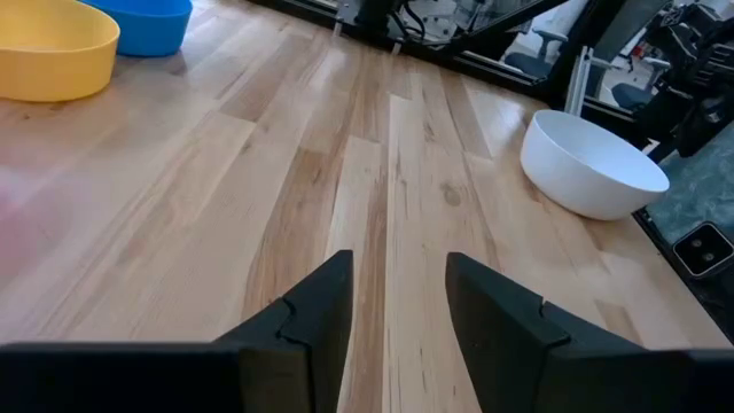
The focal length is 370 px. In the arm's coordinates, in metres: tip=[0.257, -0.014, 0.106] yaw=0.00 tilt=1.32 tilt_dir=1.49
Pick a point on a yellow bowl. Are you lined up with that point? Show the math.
Yellow bowl: pixel (60, 34)
Going straight down, the gripper lands: below the picture
Gap right in the picture ≈ -0.280 m
Gap up in the picture ≈ 0.279 m
Picture right, in the arm's axes = (cos(yaw), sin(yaw)) = (cos(0.00), sin(0.00)) = (1.000, 0.000)
Picture up, in the arm's axes = (-sin(yaw), cos(yaw)) = (0.000, 1.000)
Move = gap right · picture right + gap up · picture up = -0.280 · (1.000, 0.000) + 0.279 · (0.000, 1.000) = (-0.280, 0.279) m
Goal = tip + move = (0.257, -0.014) + (-0.280, 0.279) = (-0.023, 0.265) m
Distance to move = √((-0.280)² + 0.279²) = 0.395 m
Lined up (within 0.02 m)? 0.395 ≥ 0.02, so no
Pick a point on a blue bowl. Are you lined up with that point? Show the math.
Blue bowl: pixel (151, 21)
Going straight down, the gripper lands: below the picture
Gap right in the picture ≈ -0.219 m
Gap up in the picture ≈ 0.315 m
Picture right, in the arm's axes = (cos(yaw), sin(yaw)) = (cos(0.00), sin(0.00)) = (1.000, 0.000)
Picture up, in the arm's axes = (-sin(yaw), cos(yaw)) = (0.000, 1.000)
Move = gap right · picture right + gap up · picture up = -0.219 · (1.000, 0.000) + 0.315 · (0.000, 1.000) = (-0.219, 0.315) m
Goal = tip + move = (0.257, -0.014) + (-0.219, 0.315) = (0.038, 0.301) m
Distance to move = √((-0.219)² + 0.315²) = 0.384 m
Lined up (within 0.02 m)? 0.384 ≥ 0.02, so no
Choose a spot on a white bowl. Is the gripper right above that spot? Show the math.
White bowl: pixel (590, 171)
Going straight down, the gripper lands: below the picture
Gap right in the picture ≈ 0.228 m
Gap up in the picture ≈ 0.245 m
Picture right, in the arm's axes = (cos(yaw), sin(yaw)) = (cos(0.00), sin(0.00)) = (1.000, 0.000)
Picture up, in the arm's axes = (-sin(yaw), cos(yaw)) = (0.000, 1.000)
Move = gap right · picture right + gap up · picture up = 0.228 · (1.000, 0.000) + 0.245 · (0.000, 1.000) = (0.228, 0.245) m
Goal = tip + move = (0.257, -0.014) + (0.228, 0.245) = (0.485, 0.231) m
Distance to move = √(0.228² + 0.245²) = 0.335 m
Lined up (within 0.02 m)? 0.335 ≥ 0.02, so no
